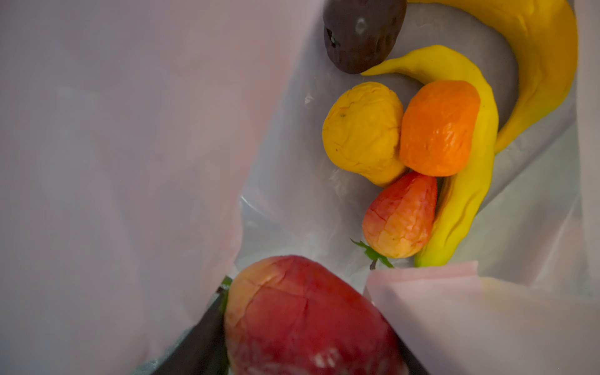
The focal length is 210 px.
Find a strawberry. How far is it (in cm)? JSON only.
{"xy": [401, 217], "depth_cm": 15.5}
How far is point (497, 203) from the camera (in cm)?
18.2
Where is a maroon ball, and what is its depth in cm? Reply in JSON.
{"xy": [363, 32], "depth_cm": 14.3}
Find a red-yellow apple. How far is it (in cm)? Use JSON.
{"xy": [305, 317], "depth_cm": 6.6}
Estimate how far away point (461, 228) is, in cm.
16.6
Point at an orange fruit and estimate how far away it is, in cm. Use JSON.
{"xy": [438, 127], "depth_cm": 12.3}
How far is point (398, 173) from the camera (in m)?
0.163
